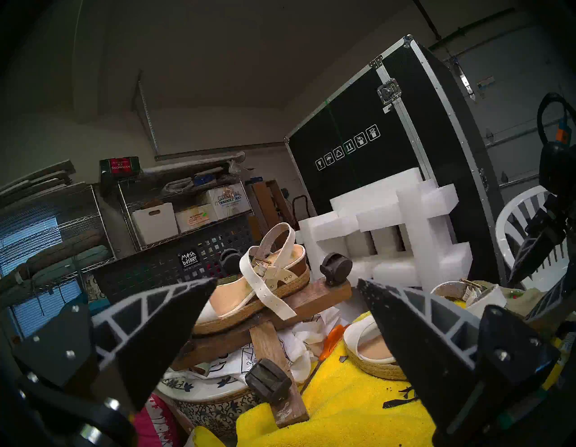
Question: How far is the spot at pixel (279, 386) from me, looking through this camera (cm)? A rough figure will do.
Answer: The depth is 22 cm.

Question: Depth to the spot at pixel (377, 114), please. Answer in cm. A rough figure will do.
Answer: The depth is 110 cm.

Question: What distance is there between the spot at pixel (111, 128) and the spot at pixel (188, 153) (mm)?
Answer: They're about 877 mm apart.

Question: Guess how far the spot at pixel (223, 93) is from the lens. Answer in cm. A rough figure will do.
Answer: The camera is 287 cm from the spot at pixel (223, 93).

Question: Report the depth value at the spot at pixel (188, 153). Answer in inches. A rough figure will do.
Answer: It's 97 in away.

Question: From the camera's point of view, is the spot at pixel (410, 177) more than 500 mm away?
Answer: yes

